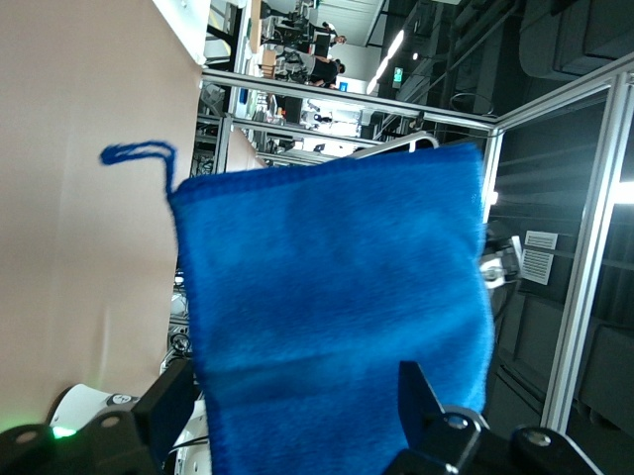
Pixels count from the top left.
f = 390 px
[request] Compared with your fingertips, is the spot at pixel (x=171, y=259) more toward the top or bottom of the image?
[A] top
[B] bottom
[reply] [A]
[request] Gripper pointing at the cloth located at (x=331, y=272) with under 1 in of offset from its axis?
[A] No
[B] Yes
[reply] [A]
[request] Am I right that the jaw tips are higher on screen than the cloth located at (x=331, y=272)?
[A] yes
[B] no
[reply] [B]
